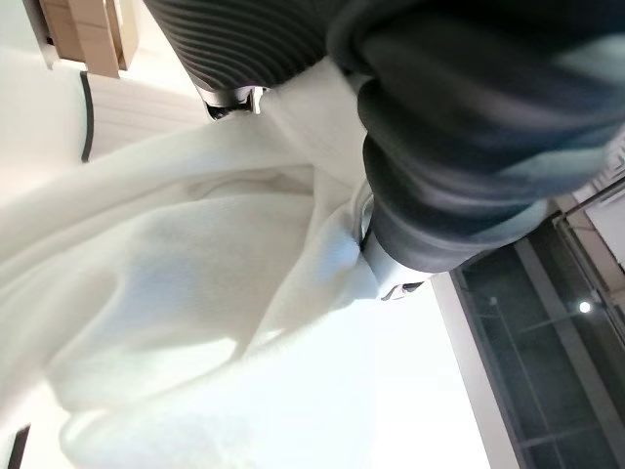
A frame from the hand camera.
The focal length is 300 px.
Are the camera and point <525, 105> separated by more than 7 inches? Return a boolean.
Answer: False
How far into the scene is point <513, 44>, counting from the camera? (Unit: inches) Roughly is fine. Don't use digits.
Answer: Four inches
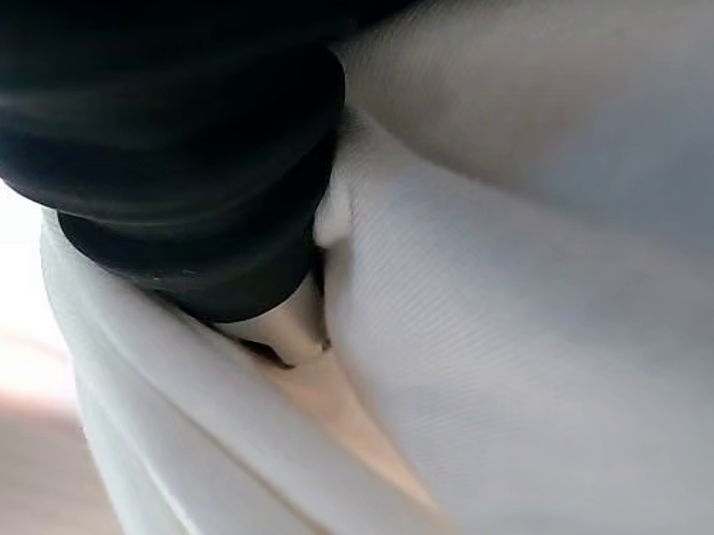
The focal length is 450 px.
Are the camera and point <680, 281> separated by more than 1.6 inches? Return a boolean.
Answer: True
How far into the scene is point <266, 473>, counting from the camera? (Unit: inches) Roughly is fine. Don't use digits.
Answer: Three inches
